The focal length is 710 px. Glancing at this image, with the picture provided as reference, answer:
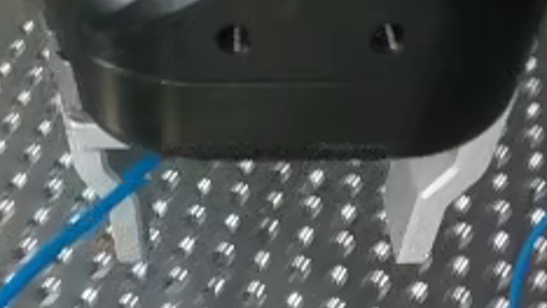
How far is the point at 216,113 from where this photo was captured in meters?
0.087

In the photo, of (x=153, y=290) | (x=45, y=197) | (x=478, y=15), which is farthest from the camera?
(x=45, y=197)

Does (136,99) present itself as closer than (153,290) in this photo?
Yes

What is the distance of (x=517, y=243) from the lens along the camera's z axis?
27.2 centimetres

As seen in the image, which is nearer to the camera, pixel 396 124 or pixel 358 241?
pixel 396 124

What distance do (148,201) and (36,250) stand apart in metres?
0.046

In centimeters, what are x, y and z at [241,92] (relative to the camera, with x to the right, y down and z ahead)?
(-0.4, -0.7, 8.4)

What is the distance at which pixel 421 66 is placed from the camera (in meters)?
0.083

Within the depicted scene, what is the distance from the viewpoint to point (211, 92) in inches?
3.31

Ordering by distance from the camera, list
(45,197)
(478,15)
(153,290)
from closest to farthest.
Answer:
(478,15) → (153,290) → (45,197)

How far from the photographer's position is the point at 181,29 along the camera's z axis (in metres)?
0.077

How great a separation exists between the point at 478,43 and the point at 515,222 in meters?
0.212

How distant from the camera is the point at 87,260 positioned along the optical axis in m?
0.250

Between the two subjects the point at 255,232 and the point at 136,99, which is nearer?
the point at 136,99

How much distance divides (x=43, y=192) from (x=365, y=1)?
8.55 inches

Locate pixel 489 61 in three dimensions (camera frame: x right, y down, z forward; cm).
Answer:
(2.5, -1.0, 8.5)

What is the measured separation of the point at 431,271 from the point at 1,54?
0.205 m

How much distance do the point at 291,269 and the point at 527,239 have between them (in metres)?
0.091

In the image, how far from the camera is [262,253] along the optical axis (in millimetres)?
258

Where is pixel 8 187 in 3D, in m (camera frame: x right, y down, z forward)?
(-0.102, 0.013, 0.268)

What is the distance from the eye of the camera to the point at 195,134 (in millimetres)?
89

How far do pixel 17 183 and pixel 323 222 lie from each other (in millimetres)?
119

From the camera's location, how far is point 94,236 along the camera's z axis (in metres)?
0.257
